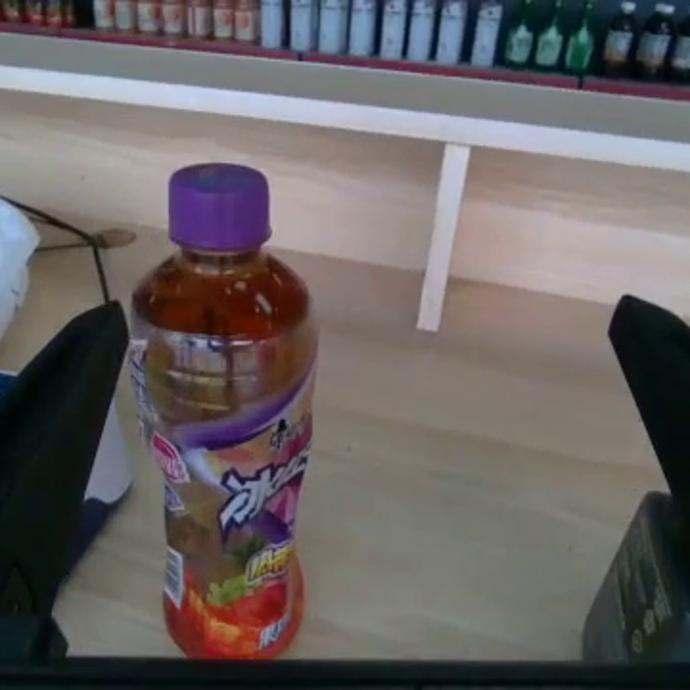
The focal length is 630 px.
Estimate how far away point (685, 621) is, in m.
0.207
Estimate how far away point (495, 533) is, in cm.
36.4
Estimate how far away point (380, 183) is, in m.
0.585
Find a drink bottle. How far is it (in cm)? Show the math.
Position in the image: (223, 424)
Edge pixels: (138, 411), (311, 411)
Span in the image = 311 − 138 = 173 px
Physical span ≈ 5.6 cm
Depth = focal length × physical span ÷ span in the image = 630 × 5.6 ÷ 173 = 20.4 cm
